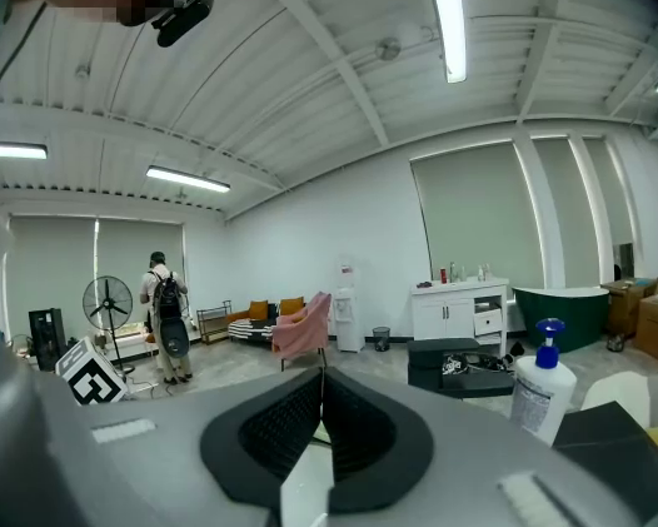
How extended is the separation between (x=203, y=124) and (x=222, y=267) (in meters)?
2.90

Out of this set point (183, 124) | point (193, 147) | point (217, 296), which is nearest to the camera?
point (183, 124)

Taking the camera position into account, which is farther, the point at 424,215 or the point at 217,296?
the point at 217,296

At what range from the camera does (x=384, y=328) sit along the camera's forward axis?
223.9 cm

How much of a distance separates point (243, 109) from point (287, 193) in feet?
5.67

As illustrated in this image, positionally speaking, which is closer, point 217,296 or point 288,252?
point 288,252

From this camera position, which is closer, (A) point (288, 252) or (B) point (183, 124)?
(B) point (183, 124)

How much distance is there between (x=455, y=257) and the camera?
6.761 ft

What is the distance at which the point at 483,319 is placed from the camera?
4.823 ft

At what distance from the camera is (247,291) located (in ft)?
11.98

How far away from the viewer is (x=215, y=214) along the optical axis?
3.74 metres

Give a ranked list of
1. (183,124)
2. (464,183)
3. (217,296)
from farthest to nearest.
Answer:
(217,296) → (464,183) → (183,124)

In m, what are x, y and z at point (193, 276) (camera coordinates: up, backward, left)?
(-0.219, -3.248, 2.659)

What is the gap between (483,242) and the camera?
1910mm

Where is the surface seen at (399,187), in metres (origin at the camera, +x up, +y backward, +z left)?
(1.009, -2.342, -0.926)

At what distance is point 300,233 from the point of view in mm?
3041

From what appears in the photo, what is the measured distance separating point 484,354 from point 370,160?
270.8cm

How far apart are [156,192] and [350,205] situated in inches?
125.23

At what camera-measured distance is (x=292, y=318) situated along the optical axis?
85.32 inches

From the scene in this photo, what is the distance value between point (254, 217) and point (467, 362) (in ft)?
12.84

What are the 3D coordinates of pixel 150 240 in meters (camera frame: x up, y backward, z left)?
(0.462, -2.724, 3.277)

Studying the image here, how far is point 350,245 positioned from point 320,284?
740mm

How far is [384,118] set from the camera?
190.1cm
